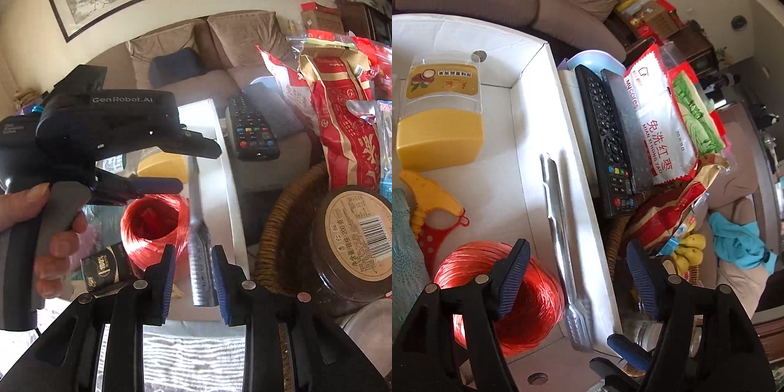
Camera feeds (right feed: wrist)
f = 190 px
I'd like to know the distance between the red twine spool at (544, 297) and the spot at pixel (602, 264). In cm, please. 5
Pick the farther one: the spot at pixel (616, 68) or the red twine spool at (544, 297). spot at pixel (616, 68)
Please report the distance between the lens and the spot at pixel (602, 264). In cm, please. 15
Measured from the camera, is the spot at pixel (603, 299) farther than the spot at pixel (704, 118)? True or false? False.
